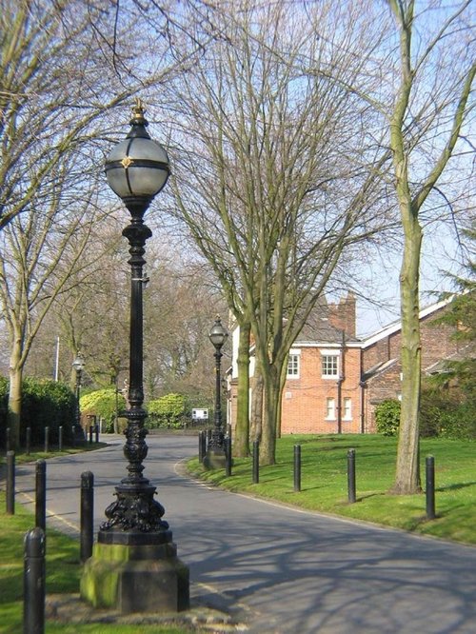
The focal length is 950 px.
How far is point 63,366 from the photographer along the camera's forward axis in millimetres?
71750

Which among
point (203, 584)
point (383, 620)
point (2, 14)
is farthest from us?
point (2, 14)

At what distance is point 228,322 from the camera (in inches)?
2413

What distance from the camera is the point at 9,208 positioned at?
20547 millimetres

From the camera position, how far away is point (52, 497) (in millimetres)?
19328

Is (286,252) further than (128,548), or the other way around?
(286,252)

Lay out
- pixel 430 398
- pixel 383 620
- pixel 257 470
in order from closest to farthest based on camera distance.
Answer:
pixel 383 620 < pixel 257 470 < pixel 430 398

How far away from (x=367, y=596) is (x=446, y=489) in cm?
948

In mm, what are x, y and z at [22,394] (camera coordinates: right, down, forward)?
(-8548, 3076, 37719)

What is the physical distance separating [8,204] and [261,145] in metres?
10.4

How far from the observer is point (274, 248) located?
28.0 metres

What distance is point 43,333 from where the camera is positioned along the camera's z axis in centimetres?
6900

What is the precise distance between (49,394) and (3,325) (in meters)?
25.0

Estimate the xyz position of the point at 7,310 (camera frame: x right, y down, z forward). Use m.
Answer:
(-7.93, -0.21, 32.69)

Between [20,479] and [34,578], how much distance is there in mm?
19456

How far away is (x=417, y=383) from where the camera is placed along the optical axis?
56.5ft

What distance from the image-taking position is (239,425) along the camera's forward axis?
3123 cm

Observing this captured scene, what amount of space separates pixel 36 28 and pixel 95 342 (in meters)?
52.1

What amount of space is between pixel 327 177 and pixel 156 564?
19490 mm

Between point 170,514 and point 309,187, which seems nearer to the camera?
point 170,514

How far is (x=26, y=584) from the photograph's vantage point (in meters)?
5.08

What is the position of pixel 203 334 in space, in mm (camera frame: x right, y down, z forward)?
(-2794, 1416, 76500)

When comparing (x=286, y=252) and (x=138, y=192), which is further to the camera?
(x=286, y=252)
